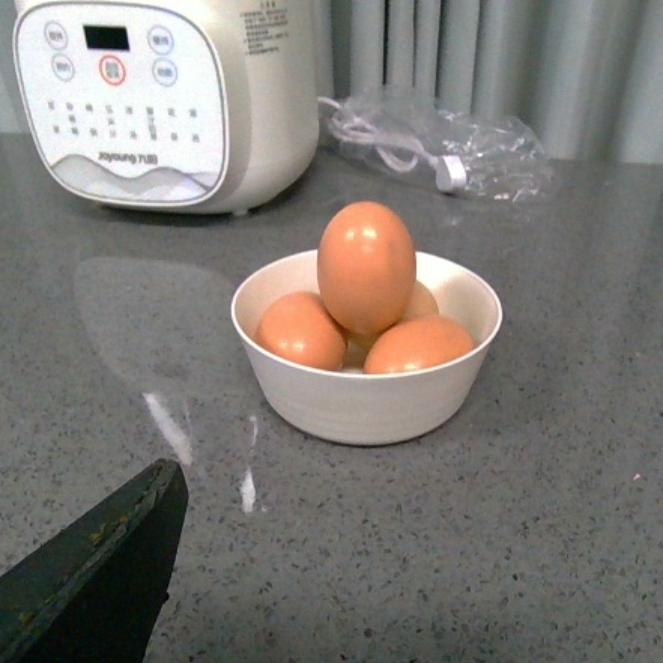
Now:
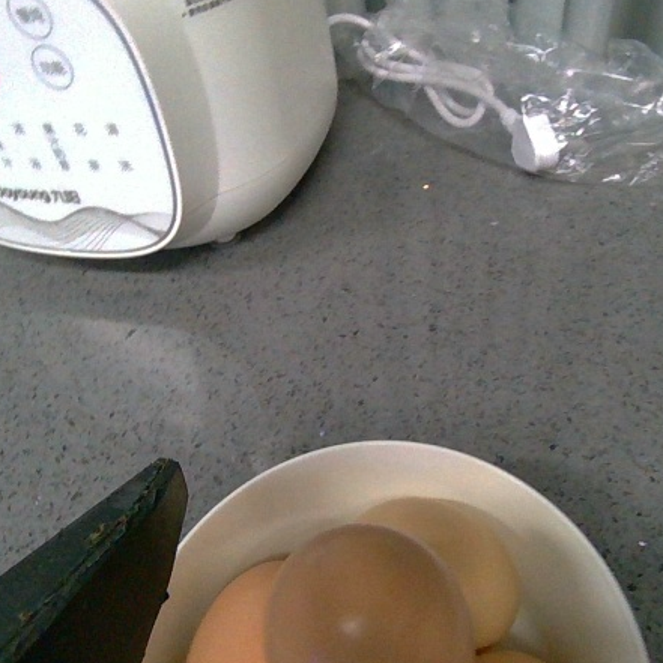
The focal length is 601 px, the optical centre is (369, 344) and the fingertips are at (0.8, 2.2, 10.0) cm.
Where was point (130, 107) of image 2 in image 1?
[208, 99]
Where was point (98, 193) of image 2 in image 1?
[171, 157]
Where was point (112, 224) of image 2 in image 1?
[175, 180]
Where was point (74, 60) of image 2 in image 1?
[180, 68]
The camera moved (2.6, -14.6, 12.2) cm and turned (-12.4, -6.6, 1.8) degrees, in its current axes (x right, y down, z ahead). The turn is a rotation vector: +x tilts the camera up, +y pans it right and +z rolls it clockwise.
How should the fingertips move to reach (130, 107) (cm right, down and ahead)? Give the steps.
Match in image 1: (208, 99)
Lens distortion: small
Without the rotation = (208, 99) rotated by (12.4, 6.6, -1.8) degrees = (255, -56)
Shift in y = -56 - 107 = -163 px
Pixels from centre = -56 - 344 = -400 px
Depth = (focal length × move down - pixels from centre × move ahead) / shift = (601 × (-14.6) - (-400) × 12.2) / (-163) = (-8774.6 - (-4880)) / (-163) = -3894.6 / (-163) = 23.9 cm
Right of the camera = (x - centre x) × depth / focal length = (130 - 369) × 23.9 / 601 = -9.5 cm
Down from the camera = (y - centre y) × depth / focal length = (107 - 344) × 23.9 / 601 = -9.4 cm
Offset = (right, down, depth) - fingertips = (-9.5, -9.4, 23.9) - (0.8, 2.2, 10.0) = (-10.3, -11.6, 13.9) cm
Between the fingers? no
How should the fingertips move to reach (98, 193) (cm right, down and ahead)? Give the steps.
Match in image 1: (171, 157)
Lens distortion: small
Without the rotation = (171, 157) rotated by (12.4, 6.6, -1.8) degrees = (222, 17)
Shift in y = 17 - 193 = -176 px
Pixels from centre = 17 - 344 = -327 px
Depth = (focal length × move down - pixels from centre × move ahead) / shift = (601 × (-14.6) - (-327) × 12.2) / (-176) = (-8774.6 - (-3989.4)) / (-176) = -4785.2 / (-176) = 27.2 cm
Right of the camera ≈ -12.4 cm
Down from the camera ≈ -6.9 cm
Offset = (right, down, depth) - fingertips = (-12.4, -6.9, 27.2) - (0.8, 2.2, 10.0) = (-13.2, -9.1, 17.2) cm
Between the fingers? no
